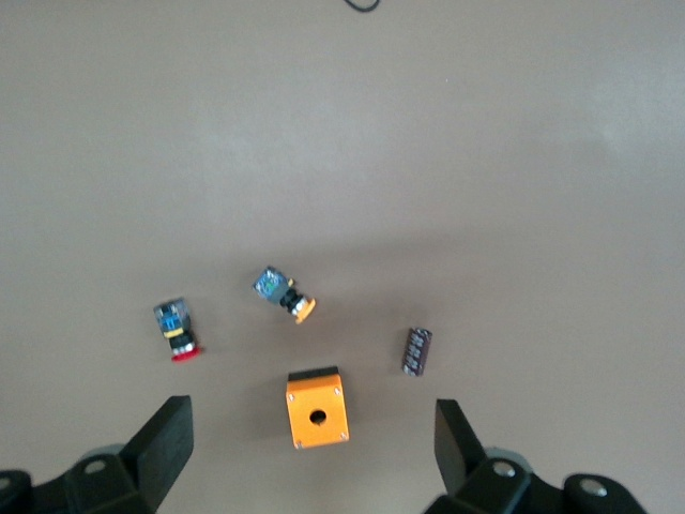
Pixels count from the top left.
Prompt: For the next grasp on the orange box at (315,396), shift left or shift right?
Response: left

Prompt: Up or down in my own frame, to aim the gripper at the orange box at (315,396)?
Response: down

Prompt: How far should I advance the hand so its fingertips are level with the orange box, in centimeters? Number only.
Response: 34.9

